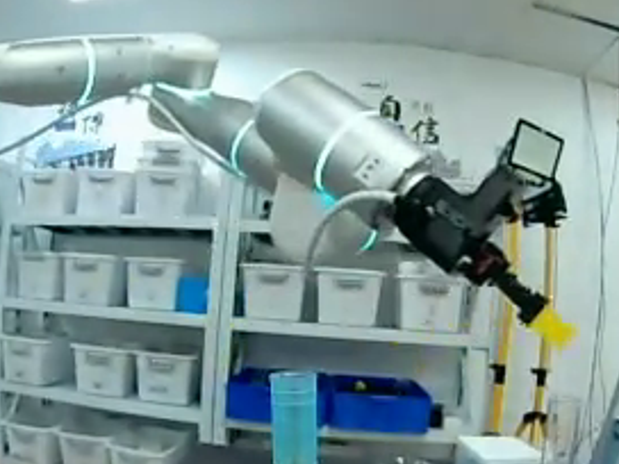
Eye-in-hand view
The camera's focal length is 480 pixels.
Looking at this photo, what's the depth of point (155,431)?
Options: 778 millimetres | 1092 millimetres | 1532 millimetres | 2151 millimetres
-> 2151 millimetres
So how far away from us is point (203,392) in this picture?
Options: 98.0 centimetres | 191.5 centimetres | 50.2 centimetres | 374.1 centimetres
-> 191.5 centimetres
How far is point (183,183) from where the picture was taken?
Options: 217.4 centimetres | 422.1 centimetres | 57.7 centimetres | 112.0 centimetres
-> 217.4 centimetres
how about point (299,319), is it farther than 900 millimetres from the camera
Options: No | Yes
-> Yes
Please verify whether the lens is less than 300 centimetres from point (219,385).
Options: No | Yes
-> Yes
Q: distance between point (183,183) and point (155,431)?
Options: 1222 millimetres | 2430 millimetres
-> 1222 millimetres
